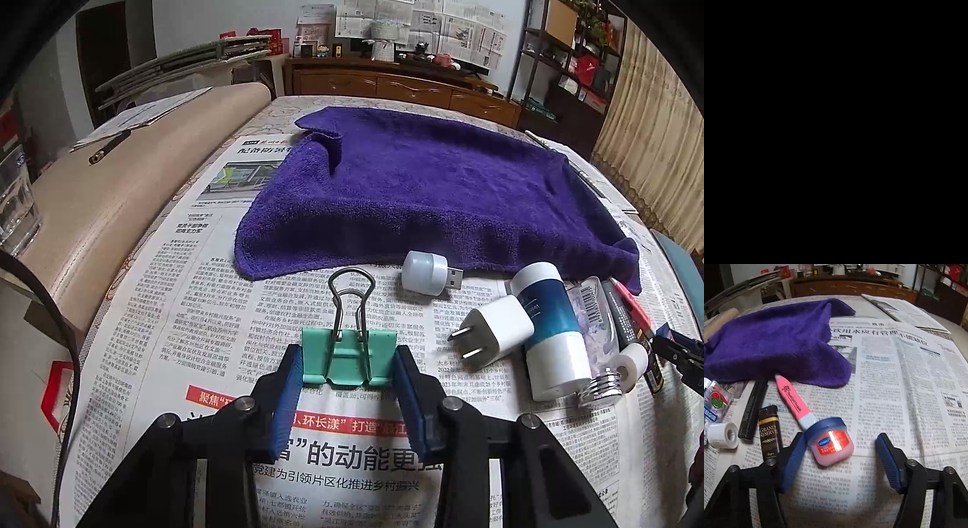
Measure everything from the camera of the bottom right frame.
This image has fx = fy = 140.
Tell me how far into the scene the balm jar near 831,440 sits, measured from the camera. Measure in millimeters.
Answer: 103 mm
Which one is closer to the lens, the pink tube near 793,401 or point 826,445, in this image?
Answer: Point 826,445
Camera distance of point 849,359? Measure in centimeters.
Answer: 18.5 cm
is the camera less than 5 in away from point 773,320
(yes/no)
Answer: No
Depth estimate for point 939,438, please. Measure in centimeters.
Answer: 11.1 cm
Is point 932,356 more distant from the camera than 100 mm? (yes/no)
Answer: Yes
